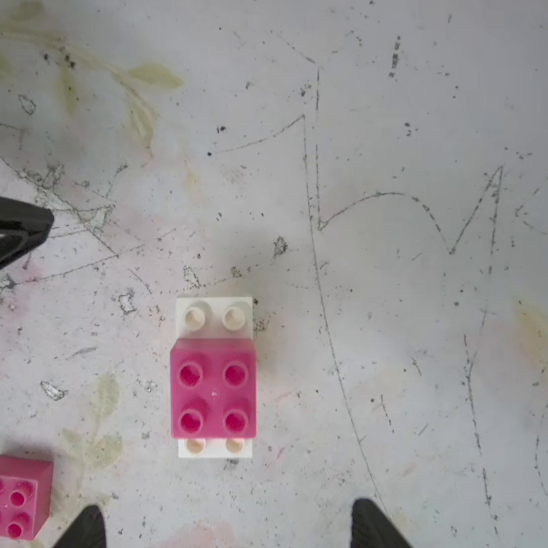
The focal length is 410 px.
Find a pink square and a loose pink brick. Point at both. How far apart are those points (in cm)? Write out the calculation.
Pink square: at (212, 389), depth ≈ 14.8 cm
Loose pink brick: at (12, 497), depth ≈ 21.4 cm
Gap in the image plane ≈ 12.4 cm
Depth gap = 21.4 - 14.8 = 6.6 cm
Straight-line distance = √(gap in the image plane² + depth gap²) = √(12.4² + 6.6²) = 14.0 cm
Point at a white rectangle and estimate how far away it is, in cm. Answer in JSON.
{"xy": [215, 313], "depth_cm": 16.8}
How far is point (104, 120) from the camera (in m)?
0.22
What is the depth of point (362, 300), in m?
0.23
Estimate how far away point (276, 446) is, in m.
0.23
